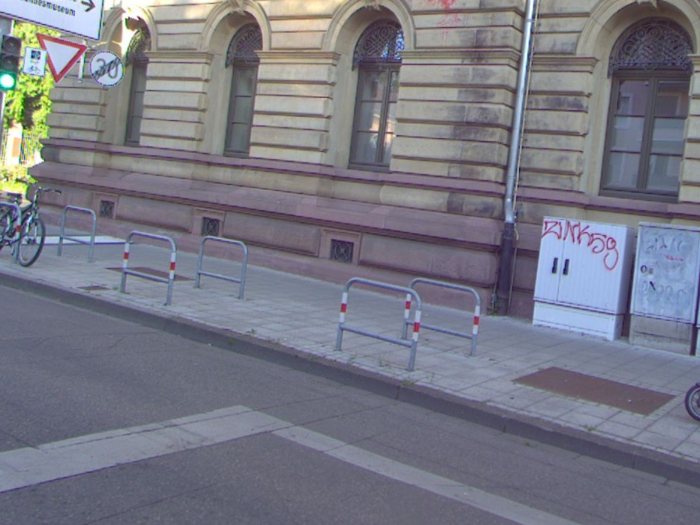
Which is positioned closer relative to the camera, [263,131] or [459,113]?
[459,113]

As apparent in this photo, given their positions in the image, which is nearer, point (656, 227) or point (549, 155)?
point (656, 227)

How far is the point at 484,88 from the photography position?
10345 mm

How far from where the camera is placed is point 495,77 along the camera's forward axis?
10.2 metres

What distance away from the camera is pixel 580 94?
978 centimetres

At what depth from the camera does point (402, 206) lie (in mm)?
11217

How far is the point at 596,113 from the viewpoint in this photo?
9.97 metres

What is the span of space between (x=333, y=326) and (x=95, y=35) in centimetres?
794

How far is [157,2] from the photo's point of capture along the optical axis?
49.8 ft

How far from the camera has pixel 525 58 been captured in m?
10.2

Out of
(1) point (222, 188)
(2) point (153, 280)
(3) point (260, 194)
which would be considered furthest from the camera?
(1) point (222, 188)

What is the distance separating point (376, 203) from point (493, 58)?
9.92 ft

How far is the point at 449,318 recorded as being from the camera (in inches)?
376

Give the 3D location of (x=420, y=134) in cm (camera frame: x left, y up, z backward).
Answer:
(-107, 185, -1108)

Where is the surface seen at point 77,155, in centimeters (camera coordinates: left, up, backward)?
(564, 219, -1667)

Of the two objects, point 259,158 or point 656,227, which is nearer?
point 656,227

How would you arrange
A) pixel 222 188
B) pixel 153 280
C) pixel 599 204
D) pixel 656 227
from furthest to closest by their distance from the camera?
pixel 222 188 > pixel 153 280 > pixel 599 204 > pixel 656 227

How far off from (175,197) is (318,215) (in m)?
3.56

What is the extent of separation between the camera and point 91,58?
13501 mm

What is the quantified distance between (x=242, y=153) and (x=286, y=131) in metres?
1.83

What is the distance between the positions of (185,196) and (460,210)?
5813mm

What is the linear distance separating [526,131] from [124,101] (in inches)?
379

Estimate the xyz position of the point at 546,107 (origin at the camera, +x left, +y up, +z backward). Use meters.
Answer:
(-2.77, 2.10, -10.12)
